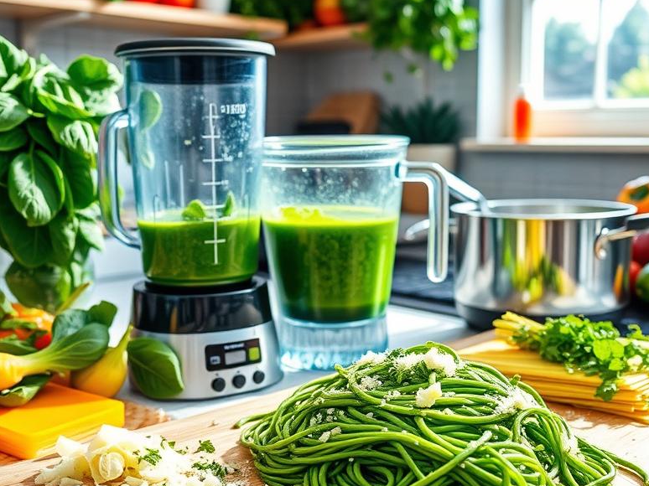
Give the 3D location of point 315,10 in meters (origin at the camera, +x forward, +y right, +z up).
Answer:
(2.83, -0.03, 0.76)

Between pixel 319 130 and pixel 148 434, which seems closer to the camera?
pixel 148 434

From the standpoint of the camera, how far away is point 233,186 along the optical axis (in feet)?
3.31

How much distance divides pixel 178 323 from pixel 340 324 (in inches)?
8.0

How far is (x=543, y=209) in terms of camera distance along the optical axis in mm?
1501

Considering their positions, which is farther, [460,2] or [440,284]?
[460,2]

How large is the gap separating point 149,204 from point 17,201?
0.14 m

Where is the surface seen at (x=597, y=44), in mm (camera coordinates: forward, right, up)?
(2378, 758, 551)

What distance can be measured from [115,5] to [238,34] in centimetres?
51

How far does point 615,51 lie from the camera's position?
7.72ft

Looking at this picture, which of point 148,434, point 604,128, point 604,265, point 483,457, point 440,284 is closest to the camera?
point 483,457

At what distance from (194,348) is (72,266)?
0.23 metres

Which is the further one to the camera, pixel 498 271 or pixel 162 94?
pixel 498 271

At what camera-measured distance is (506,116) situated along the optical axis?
2628 mm

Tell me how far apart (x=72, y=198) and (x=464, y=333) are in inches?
23.6

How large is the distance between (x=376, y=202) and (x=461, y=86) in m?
1.65

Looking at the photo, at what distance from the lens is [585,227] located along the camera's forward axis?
1.16m

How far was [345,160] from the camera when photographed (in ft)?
3.39

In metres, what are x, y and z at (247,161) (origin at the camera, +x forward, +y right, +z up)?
(1.02, -0.09, 0.10)

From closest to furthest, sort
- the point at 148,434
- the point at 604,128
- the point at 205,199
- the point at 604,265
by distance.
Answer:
the point at 148,434 → the point at 205,199 → the point at 604,265 → the point at 604,128

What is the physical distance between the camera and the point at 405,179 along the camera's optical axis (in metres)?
1.10

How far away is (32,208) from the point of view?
3.20 ft

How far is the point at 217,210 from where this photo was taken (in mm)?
993
